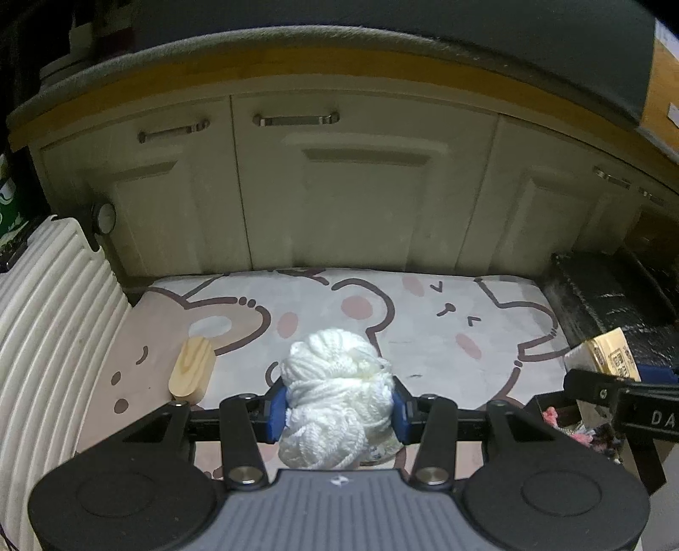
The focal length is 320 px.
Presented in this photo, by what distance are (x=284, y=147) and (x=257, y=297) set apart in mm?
224

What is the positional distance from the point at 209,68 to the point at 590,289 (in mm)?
639

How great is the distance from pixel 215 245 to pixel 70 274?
23.7 centimetres

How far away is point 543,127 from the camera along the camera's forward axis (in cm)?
33.2

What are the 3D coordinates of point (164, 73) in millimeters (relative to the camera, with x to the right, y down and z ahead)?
(-201, -273, 245)

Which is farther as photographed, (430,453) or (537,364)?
(537,364)

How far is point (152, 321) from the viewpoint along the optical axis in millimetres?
433

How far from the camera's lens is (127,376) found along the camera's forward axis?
0.365 m

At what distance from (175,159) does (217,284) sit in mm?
210

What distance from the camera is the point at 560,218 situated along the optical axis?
45.0 centimetres

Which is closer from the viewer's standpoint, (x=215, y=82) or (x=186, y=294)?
(x=215, y=82)

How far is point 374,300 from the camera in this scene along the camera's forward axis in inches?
18.77

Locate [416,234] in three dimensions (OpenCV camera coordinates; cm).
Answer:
(12.0, -12.0, 48.0)

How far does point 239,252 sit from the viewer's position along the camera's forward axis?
487mm

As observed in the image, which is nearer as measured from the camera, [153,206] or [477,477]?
[477,477]

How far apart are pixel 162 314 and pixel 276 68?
38.3 cm

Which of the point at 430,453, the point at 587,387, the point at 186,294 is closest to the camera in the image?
the point at 430,453

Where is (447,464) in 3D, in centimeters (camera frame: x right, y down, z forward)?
(2.5, 3.6, 6.5)

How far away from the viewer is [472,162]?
386 mm

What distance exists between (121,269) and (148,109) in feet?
0.988

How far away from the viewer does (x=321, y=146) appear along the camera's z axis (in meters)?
0.370

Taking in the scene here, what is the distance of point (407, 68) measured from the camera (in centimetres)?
27.0

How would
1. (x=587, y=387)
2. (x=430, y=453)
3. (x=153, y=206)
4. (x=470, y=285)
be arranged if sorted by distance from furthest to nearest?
(x=470, y=285) > (x=153, y=206) > (x=587, y=387) > (x=430, y=453)
